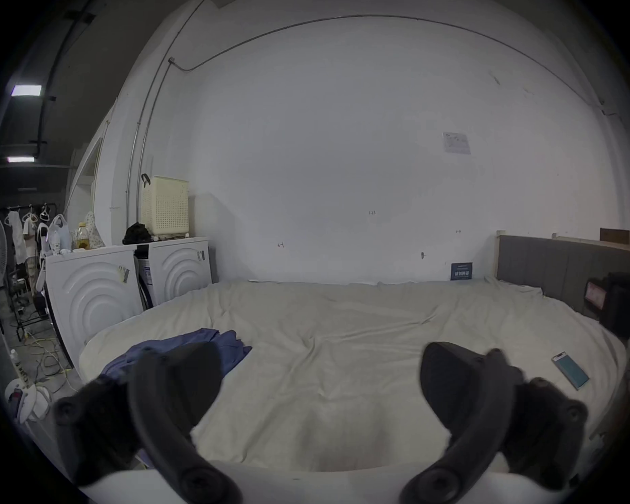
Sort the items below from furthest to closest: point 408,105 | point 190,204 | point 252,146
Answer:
1. point 190,204
2. point 252,146
3. point 408,105

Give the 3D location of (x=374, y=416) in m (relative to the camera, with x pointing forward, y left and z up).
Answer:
(0.272, -0.114, -0.319)

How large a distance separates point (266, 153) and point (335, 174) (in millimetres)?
567

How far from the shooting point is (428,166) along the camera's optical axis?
42.25 inches

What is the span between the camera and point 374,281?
1.245 meters

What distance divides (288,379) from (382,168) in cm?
125.0

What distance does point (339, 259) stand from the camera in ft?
4.225

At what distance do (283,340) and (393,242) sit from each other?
940 millimetres

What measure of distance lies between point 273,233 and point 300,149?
2.099 ft

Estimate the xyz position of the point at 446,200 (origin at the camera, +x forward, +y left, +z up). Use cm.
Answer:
(107.0, -87.9, 34.6)

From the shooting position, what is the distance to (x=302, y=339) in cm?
56.7

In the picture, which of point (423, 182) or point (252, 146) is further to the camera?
point (252, 146)

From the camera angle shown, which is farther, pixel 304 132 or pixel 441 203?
pixel 304 132

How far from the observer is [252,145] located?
4.433 feet

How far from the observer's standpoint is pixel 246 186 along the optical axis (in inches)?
55.23

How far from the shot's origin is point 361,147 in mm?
1167

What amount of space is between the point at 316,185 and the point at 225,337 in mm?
1080

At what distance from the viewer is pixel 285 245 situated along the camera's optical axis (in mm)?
1373

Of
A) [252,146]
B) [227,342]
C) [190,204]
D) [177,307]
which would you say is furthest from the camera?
[190,204]

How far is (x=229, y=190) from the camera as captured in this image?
1.444 m

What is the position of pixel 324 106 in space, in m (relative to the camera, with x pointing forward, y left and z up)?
(1.179, -0.067, 1.086)

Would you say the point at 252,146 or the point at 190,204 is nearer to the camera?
the point at 252,146

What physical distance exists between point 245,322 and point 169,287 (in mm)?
733
